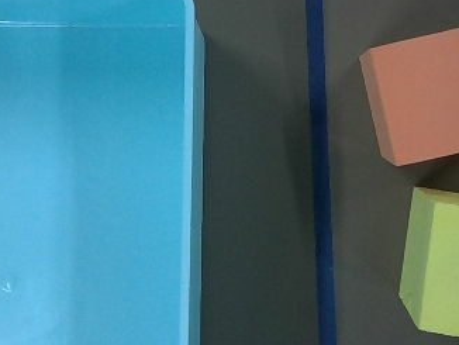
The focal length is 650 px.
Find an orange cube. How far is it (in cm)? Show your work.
Position in the image: (438, 90)
Opposite edges: (425, 37), (451, 153)
Size in the image = √((451 - 425)² + (153 - 37)²) = 119 px
Actual size ≈ 6.0 cm
Distance from the camera = focal length · actual size / size in the image = 650 · 6.0 / 119 = 32.8 cm
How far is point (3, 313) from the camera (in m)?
0.38
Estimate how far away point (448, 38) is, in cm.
32.7
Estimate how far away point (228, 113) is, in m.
0.39
